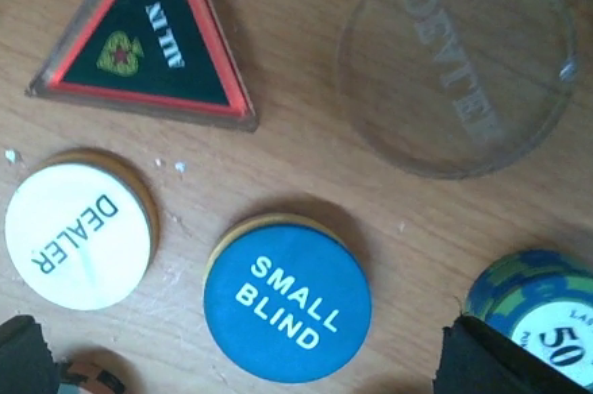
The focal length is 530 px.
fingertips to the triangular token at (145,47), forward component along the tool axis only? about 8.0 centimetres
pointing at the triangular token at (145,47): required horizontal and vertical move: 2.9 centimetres left / 3.3 centimetres up
